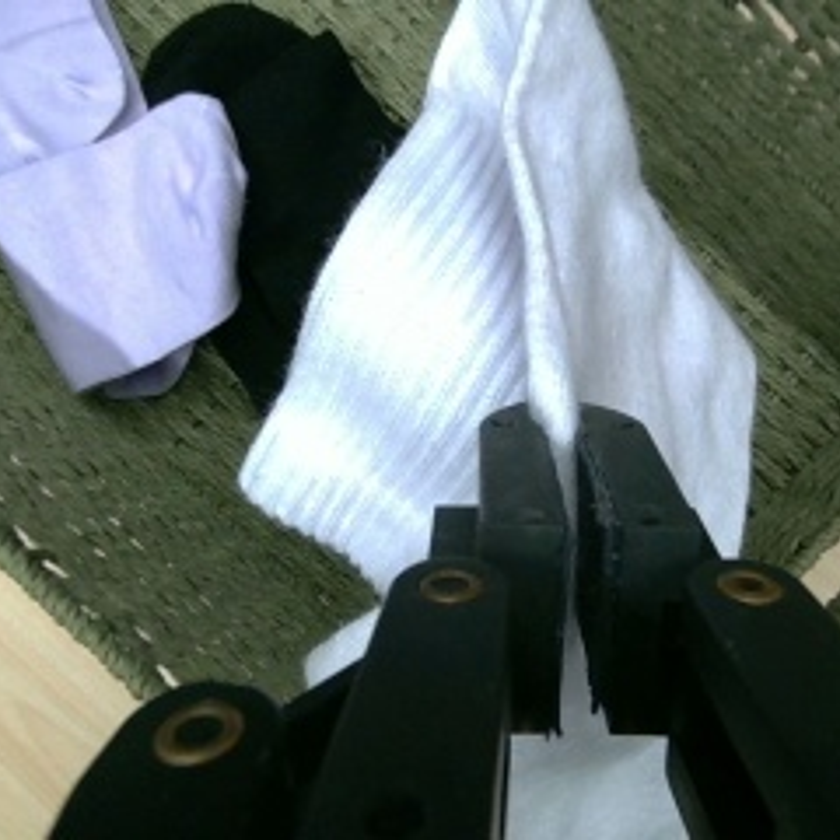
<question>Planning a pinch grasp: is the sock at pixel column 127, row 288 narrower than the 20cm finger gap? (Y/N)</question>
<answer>Y.</answer>
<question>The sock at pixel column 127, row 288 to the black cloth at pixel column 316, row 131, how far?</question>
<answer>Around 8.8cm.</answer>
